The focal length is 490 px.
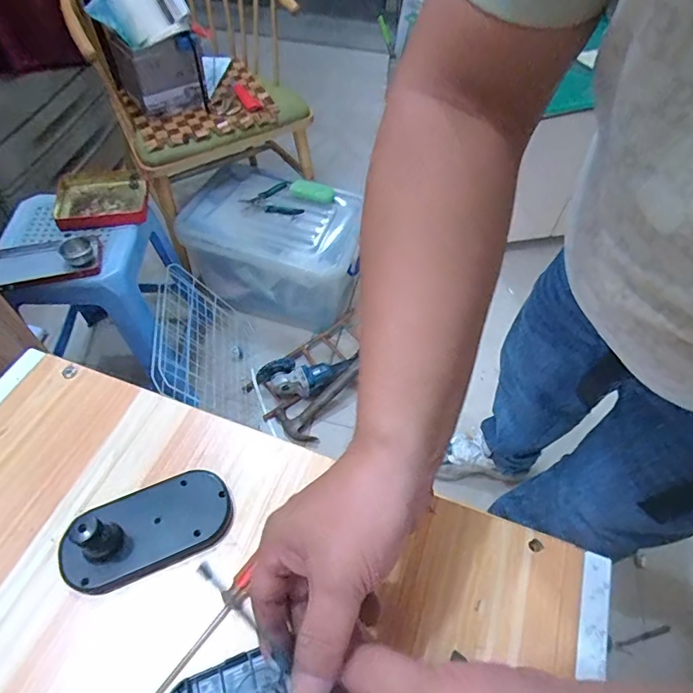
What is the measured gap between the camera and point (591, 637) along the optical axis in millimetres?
349

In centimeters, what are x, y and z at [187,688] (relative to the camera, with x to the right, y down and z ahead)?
(-10.4, 22.4, 31.9)

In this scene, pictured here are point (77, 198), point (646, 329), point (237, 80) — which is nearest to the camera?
point (646, 329)

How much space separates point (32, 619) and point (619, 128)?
492 millimetres

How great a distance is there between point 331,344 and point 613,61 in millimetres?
1179

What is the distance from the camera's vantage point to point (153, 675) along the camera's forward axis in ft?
1.079

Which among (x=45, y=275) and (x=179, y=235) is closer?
(x=45, y=275)

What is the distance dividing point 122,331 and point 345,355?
0.600 meters

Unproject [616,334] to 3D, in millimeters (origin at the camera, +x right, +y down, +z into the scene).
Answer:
(207, -9, 373)

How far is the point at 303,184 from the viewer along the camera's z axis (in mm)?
1367

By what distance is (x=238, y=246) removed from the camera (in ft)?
4.102

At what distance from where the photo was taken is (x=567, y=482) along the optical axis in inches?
29.49

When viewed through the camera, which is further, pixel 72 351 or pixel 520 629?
pixel 72 351

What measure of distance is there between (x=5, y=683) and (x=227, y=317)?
43.12 inches

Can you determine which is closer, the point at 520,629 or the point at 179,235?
the point at 520,629

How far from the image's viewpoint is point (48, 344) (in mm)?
1449

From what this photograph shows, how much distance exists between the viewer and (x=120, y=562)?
362mm

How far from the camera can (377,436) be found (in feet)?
0.898

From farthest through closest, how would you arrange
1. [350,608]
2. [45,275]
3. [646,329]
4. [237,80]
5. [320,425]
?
[237,80] → [320,425] → [45,275] → [646,329] → [350,608]

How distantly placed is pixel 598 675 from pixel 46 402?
50.2 centimetres

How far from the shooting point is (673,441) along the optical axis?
0.528 meters

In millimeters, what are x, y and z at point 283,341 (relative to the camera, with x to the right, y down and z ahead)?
(-191, -14, 1471)

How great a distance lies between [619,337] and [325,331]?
108.2cm
